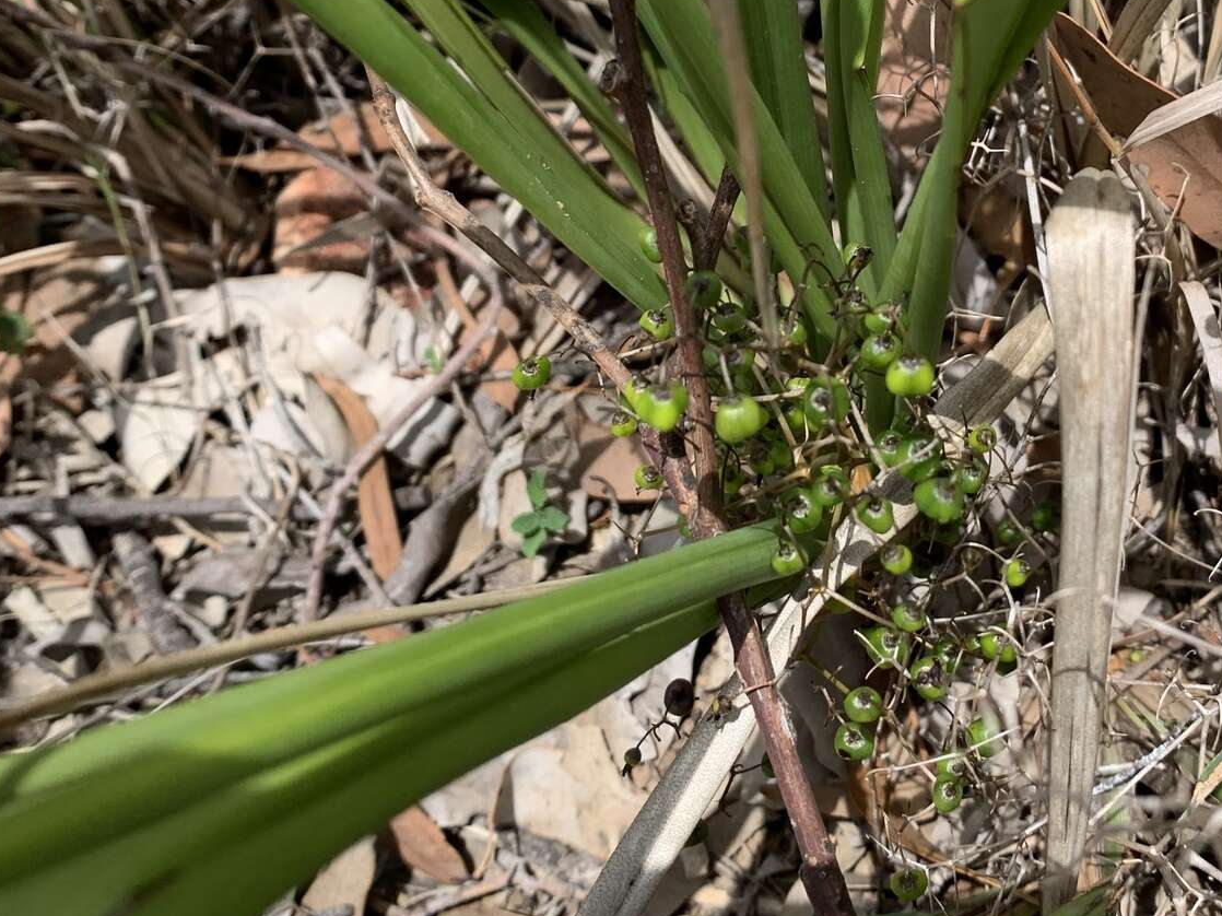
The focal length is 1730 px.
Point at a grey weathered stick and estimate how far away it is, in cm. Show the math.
Pixel: (1085, 488)
Edge pixels: (1066, 897), (1100, 178)
Span in the image = √((1100 − 1066)² + (897 − 178)²) = 720 px
Physical span ≈ 16.8 cm
Depth = focal length × physical span ÷ span in the image = 1730 × 16.8 ÷ 720 = 40.4 cm
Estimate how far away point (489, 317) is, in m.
0.667
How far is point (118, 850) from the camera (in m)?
0.278
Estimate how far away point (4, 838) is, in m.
0.270
